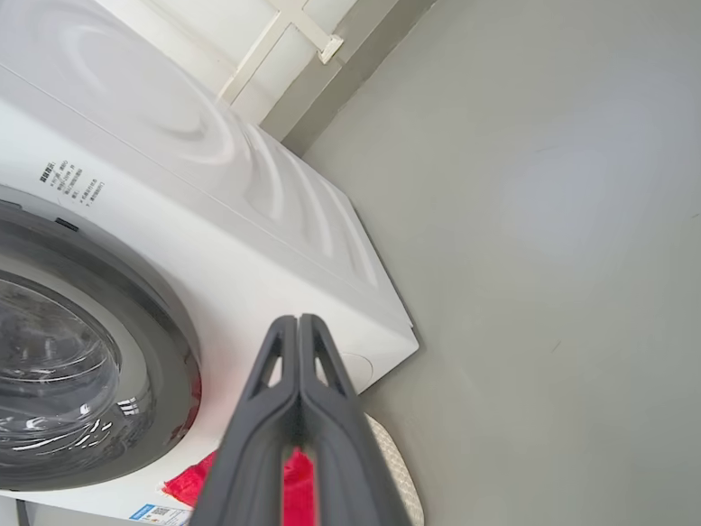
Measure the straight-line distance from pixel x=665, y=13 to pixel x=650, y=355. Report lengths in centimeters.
It's about 43.6 centimeters.
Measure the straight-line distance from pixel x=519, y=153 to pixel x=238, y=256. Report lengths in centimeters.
It's about 43.6 centimeters.
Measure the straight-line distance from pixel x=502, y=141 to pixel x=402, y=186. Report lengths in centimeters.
It's about 18.6 centimeters.
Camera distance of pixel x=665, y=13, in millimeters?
Close to 591 millimeters.
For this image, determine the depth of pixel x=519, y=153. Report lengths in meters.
I'd say 0.661 meters.
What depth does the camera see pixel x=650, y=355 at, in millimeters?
438 millimeters, roughly.
